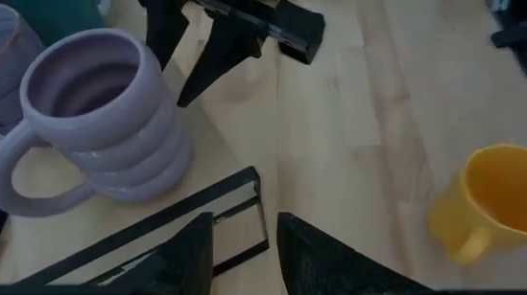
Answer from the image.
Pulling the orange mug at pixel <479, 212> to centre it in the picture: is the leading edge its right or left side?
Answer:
Left
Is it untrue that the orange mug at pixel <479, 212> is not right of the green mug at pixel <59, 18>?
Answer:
Yes
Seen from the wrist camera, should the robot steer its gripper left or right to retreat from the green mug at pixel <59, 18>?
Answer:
Right
